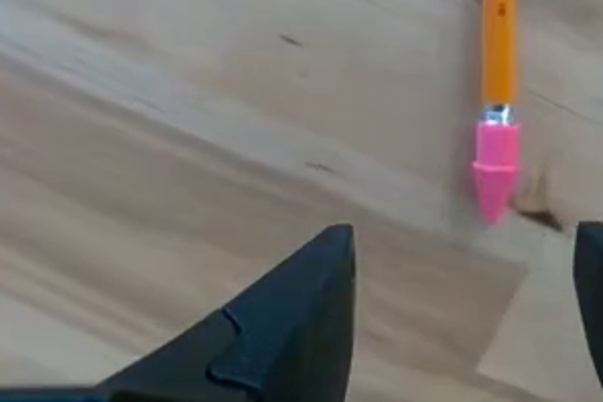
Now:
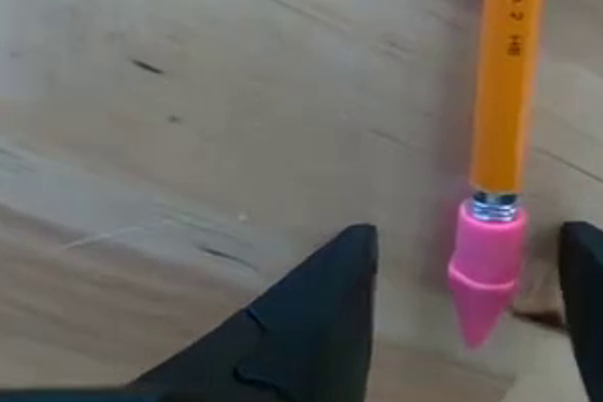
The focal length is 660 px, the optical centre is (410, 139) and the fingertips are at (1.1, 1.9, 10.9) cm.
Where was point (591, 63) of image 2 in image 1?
[553, 32]
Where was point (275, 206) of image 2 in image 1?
[361, 133]
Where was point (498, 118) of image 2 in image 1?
[496, 55]
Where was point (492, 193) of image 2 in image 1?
[495, 104]
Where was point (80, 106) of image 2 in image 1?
[251, 67]
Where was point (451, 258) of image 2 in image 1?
[473, 159]
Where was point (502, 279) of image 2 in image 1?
[507, 162]
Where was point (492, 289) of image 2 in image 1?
[500, 170]
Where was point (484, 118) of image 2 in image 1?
[487, 57]
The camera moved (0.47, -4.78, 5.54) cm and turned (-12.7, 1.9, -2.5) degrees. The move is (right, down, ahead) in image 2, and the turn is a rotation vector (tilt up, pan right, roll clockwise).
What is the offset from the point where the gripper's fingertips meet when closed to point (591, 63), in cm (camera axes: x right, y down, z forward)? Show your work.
In image 1: (553, 32)
Lens distortion: small
Corrected for the turn = (553, 32) rotated by (12.7, -1.9, 2.5) degrees = (546, -119)
Disparity in y = -119 - 63 = -182 px
Pixels from centre = -119 - 139 = -258 px
Depth = (focal length · move down - pixels from centre · move ahead) / disparity = (660 · (-4.78) - (-258) · 5.54) / (-182) = (-3154.8 - (-1429.32)) / (-182) = -1725.48 / (-182) = 9.5 cm
Right of the camera = (x - centre x) · depth / focal length = (591 - 410) · 9.5 / 660 = 2.6 cm
Down from the camera = (y - centre y) · depth / focal length = (63 - 139) · 9.5 / 660 = -1.1 cm
Offset = (right, down, depth) - fingertips = (2.6, -1.1, 9.5) - (1.1, 1.9, 10.9) = (1.5, -3.0, -1.4) cm
Would the fingertips close on that exact spot? no
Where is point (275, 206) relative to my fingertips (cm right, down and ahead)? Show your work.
In image 1: (361, 133)
Lens distortion: small
Corrected for the turn = (361, 133) rotated by (12.7, -1.9, 2.5) degrees = (341, -19)
Disparity in y = -19 - 206 = -225 px
Pixels from centre = -19 - 139 = -158 px
Depth = (focal length · move down - pixels from centre · move ahead) / disparity = (660 · (-4.78) - (-158) · 5.54) / (-225) = (-3154.8 - (-875.32)) / (-225) = -2279.48 / (-225) = 10.1 cm
Right of the camera = (x - centre x) · depth / focal length = (275 - 410) · 10.1 / 660 = -2.1 cm
Down from the camera = (y - centre y) · depth / focal length = (206 - 139) · 10.1 / 660 = 1.0 cm
Offset = (right, down, depth) - fingertips = (-2.1, 1.0, 10.1) - (1.1, 1.9, 10.9) = (-3.2, -0.9, -0.8) cm
Would the fingertips close on that exact spot? maybe
